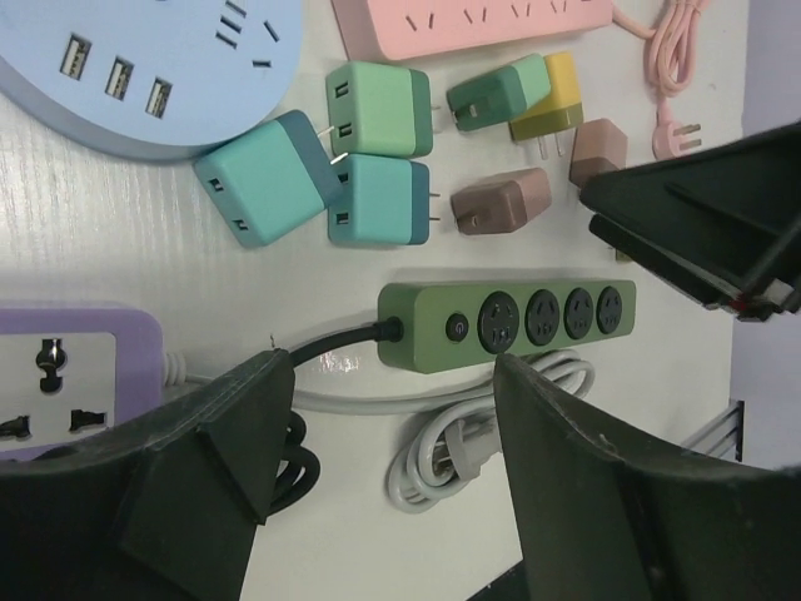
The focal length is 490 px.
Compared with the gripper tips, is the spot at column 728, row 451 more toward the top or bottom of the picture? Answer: bottom
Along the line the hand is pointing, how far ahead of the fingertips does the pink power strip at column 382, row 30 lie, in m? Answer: about 0.152 m
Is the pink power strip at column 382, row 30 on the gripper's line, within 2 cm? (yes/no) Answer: no
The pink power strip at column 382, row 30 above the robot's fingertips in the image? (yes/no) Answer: yes
